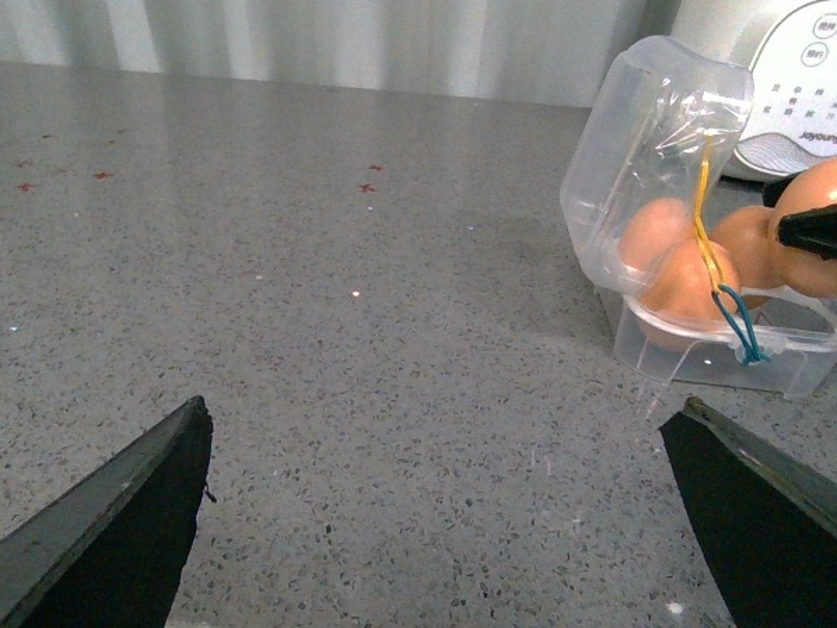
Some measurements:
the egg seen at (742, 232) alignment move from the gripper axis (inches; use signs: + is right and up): [6.8, -1.7]
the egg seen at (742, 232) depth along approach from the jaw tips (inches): 7.3
